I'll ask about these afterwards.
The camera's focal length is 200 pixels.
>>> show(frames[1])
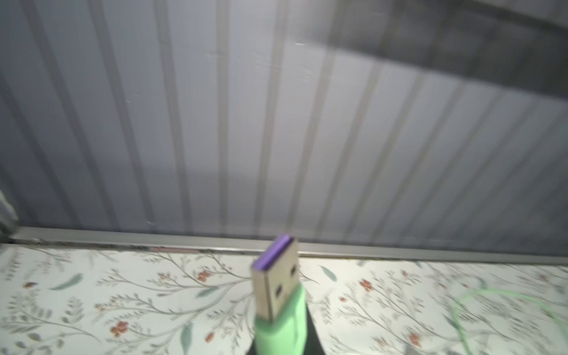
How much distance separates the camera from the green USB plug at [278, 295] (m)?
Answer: About 0.076m
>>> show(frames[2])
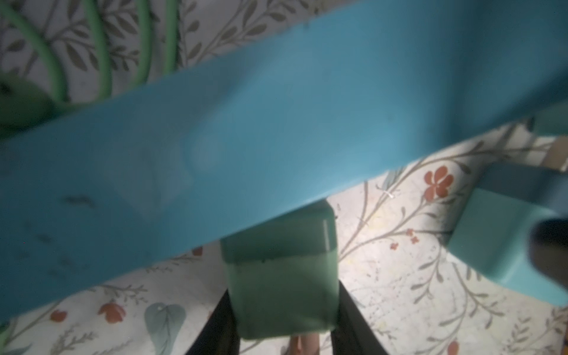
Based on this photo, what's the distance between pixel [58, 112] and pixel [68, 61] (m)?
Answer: About 0.019m
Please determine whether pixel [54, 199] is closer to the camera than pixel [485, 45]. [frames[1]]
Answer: Nope
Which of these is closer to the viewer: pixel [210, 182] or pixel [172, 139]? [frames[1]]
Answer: Pixel [172, 139]
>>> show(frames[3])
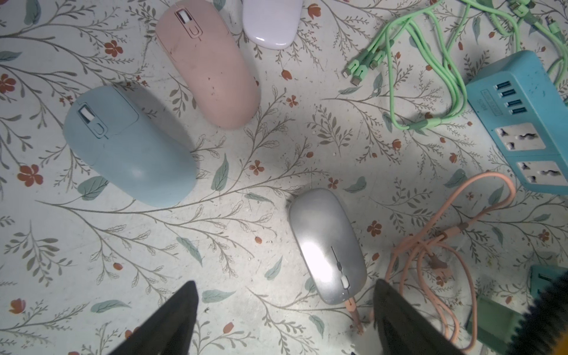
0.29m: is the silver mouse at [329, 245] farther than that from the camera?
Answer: Nope
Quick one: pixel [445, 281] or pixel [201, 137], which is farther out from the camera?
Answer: Pixel [445, 281]
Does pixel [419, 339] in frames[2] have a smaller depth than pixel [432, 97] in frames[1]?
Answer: Yep
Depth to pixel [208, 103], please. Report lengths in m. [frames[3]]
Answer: About 0.175m
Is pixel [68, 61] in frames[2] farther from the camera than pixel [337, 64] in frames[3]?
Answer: Nope
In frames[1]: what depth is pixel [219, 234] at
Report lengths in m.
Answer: About 0.348m
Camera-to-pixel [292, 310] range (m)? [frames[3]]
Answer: About 0.207m
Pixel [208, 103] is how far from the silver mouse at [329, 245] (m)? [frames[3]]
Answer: About 0.165m
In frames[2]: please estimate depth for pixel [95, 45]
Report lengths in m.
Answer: About 0.075m
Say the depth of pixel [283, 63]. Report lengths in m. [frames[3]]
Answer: About 0.210m
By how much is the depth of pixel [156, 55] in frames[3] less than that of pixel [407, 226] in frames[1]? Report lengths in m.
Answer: 0.182m
